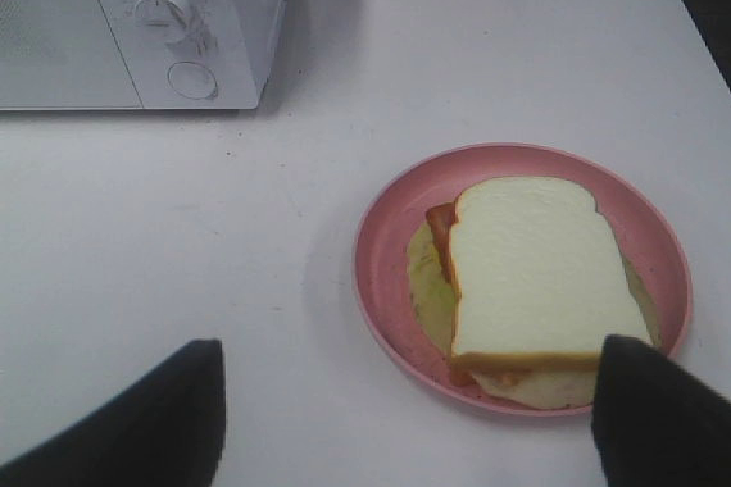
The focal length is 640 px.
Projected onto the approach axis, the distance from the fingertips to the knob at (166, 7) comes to 36 centimetres.
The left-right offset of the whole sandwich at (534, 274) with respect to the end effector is 8 centimetres right.
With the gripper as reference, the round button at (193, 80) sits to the left.
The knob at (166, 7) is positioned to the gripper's left.
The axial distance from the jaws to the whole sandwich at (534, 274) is 23 centimetres.
